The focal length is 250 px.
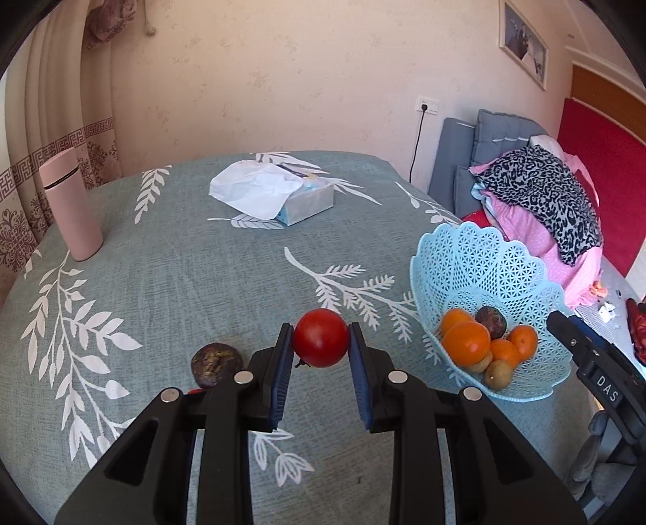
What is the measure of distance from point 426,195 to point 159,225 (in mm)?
480

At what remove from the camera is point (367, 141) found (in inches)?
44.44

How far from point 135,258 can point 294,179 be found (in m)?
0.23

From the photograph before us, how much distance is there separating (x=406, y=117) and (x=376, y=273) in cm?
122.5

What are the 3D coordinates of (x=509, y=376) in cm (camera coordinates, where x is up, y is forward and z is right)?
(-9.0, 14.4, 15.4)

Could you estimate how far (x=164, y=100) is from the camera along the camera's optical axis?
65.9 cm

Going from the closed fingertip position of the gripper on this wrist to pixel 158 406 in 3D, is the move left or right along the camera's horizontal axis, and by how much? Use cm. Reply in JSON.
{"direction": "left", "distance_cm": 4.9}

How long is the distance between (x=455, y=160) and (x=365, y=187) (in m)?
1.20

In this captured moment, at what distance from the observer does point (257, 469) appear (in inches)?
4.84

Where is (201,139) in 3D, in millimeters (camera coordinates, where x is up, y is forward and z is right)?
(515, 833, -483)

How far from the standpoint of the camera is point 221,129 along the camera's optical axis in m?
0.84

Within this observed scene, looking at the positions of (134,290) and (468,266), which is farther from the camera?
(468,266)

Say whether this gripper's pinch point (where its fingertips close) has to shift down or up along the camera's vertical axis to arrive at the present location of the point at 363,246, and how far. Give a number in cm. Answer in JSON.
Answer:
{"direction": "up", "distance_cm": 6.0}

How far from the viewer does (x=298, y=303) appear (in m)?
0.24

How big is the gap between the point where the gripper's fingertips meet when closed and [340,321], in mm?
23

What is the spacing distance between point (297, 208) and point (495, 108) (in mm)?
1941

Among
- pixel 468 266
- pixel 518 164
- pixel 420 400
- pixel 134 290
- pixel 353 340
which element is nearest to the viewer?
pixel 420 400

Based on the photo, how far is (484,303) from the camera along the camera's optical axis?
0.24m

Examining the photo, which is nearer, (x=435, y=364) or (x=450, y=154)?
(x=435, y=364)

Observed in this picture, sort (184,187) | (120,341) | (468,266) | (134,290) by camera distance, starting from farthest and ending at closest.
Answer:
(184,187) → (468,266) → (134,290) → (120,341)

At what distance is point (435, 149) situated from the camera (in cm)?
130.0

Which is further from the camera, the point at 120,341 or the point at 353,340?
the point at 120,341

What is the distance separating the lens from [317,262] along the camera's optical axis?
28.0 centimetres

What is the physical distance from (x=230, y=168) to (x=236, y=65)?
0.78 meters

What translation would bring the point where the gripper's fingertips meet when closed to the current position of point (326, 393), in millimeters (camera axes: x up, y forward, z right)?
(-63, 43, 5)

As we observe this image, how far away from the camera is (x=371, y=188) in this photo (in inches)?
17.40

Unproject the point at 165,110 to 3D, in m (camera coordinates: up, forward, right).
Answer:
(0.611, 0.686, -0.604)
